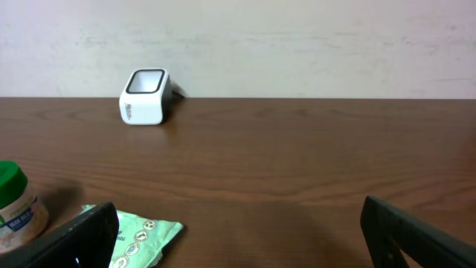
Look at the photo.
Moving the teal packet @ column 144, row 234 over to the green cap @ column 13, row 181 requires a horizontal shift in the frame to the left.
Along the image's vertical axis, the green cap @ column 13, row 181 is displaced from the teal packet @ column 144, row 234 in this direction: up.
